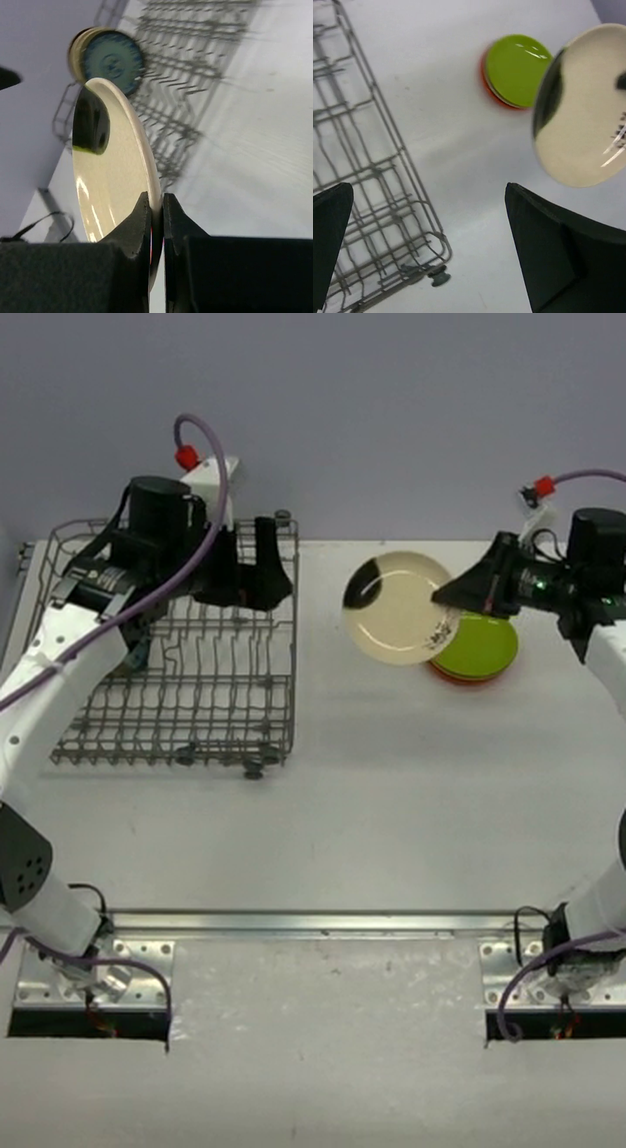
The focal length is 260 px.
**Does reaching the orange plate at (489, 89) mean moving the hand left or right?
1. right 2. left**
1

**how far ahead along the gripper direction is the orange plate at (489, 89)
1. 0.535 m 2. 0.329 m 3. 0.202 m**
2

